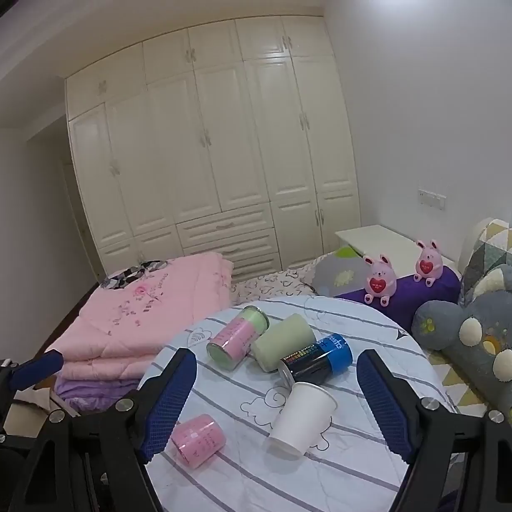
The width across the black-and-blue can works out to 6.2 cm.
In this photo, of the white paper cup and the black-and-blue can, the one closer to the camera is the white paper cup.
The distance from the camera to the striped cloth is 23.1 cm.
